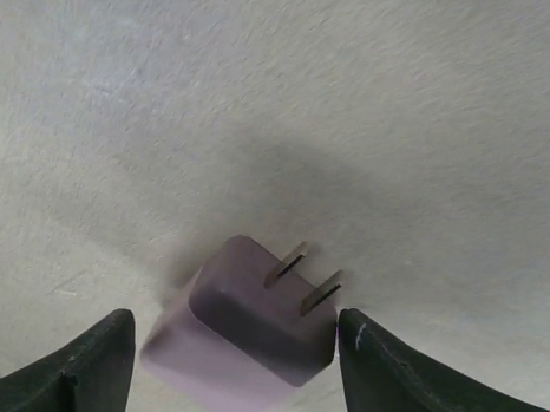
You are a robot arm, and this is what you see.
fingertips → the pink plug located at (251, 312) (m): 0.012
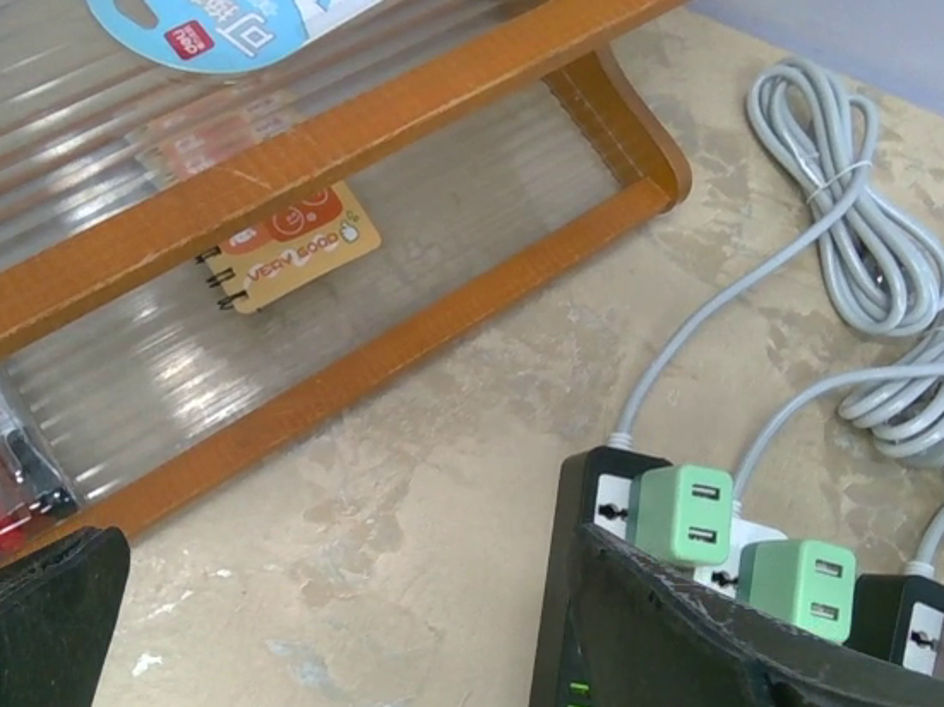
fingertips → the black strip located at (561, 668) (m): 0.220
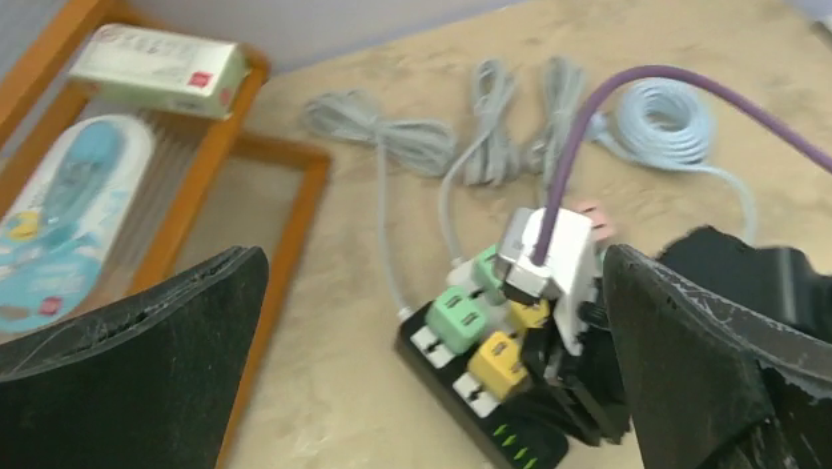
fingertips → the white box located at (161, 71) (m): 0.366
